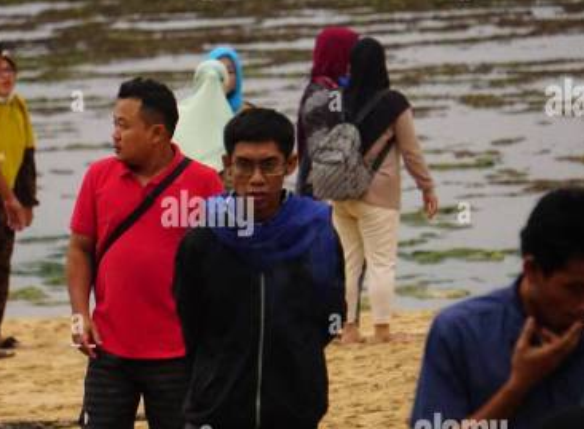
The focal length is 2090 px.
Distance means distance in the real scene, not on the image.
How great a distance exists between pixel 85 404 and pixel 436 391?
2881mm

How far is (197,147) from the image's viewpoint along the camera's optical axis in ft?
34.2

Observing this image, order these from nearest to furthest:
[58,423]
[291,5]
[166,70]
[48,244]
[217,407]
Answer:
[217,407] < [58,423] < [48,244] < [166,70] < [291,5]

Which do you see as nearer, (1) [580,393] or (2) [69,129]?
(1) [580,393]

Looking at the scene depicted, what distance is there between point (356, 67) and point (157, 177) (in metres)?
3.98

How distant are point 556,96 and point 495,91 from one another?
1700 millimetres

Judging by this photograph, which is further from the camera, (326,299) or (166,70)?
(166,70)

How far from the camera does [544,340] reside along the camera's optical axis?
4549 millimetres

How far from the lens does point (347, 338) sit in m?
11.8

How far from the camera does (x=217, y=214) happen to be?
628 cm

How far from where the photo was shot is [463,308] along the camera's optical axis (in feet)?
15.3

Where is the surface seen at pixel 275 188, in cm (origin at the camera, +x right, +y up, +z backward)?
(-5, 8, -622)

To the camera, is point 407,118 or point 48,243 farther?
point 48,243

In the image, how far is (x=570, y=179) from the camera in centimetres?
1899

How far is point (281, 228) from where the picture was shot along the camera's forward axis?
6184mm

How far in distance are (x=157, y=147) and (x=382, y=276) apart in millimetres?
4430

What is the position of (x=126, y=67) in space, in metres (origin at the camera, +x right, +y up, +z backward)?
(-2.41, 2.14, -30.47)

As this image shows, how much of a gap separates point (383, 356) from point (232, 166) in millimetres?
5092

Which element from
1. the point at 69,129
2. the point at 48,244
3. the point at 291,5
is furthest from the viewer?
the point at 291,5

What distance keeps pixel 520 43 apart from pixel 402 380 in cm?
2048

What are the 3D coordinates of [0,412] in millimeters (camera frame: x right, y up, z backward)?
(-1479, -1005, -10573)

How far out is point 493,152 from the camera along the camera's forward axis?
823 inches

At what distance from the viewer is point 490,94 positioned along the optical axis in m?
25.3
